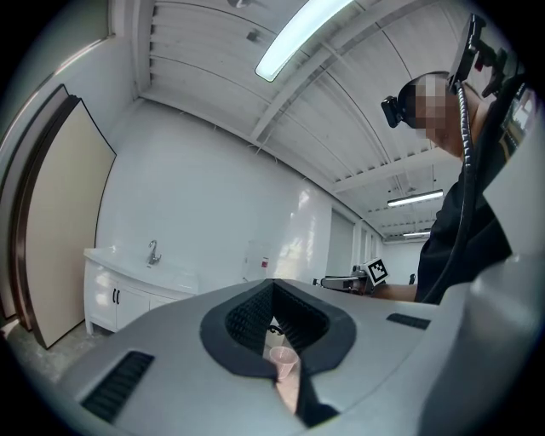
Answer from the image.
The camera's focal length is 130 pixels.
(1) I want to know how far the point at (315,192) is from the point at (332,268). I need it in m. Answer in a sentence.
Solution: It's about 1.84 m.
(2) What's the depth of the point at (332,268) in this frame, in m? Tell me briefly.
Solution: Depth: 2.75 m.
(3) Determine the distance from the point at (358,187) to the point at (210,263). I need it in m. Tell me briefly.
Solution: Just about 3.10 m.
(4) Based on this photo, what's the distance between the point at (366,290) and the point at (377,277), in m? Answer in a sentence.
Solution: The distance is about 0.05 m.
(5) Camera-to-point at (377,277) range, in m? Tell me briefly.
Solution: Looks like 0.29 m.
